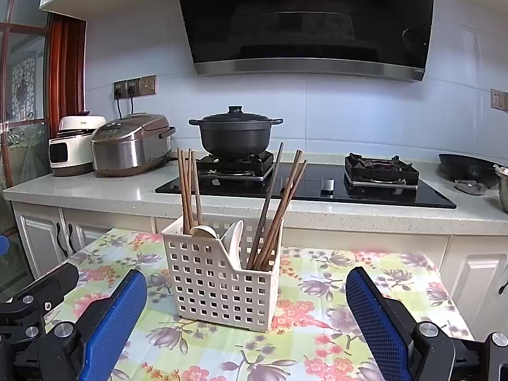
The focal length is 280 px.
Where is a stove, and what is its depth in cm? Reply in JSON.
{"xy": [364, 180], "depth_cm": 74.9}
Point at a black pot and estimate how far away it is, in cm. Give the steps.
Pixel: (234, 133)
Edges: (202, 144), (278, 118)
Apparent size = sqrt((278 - 202)**2 + (144 - 118)**2) = 80 px
Real size ~ 24.9 cm
Depth = focal length * real size / apparent size = 280 * 24.9 / 80 = 87.2 cm
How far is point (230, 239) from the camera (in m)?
0.335
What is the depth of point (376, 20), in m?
0.739
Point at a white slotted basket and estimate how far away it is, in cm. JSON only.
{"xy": [211, 290], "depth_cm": 36.1}
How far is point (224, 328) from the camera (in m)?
0.376
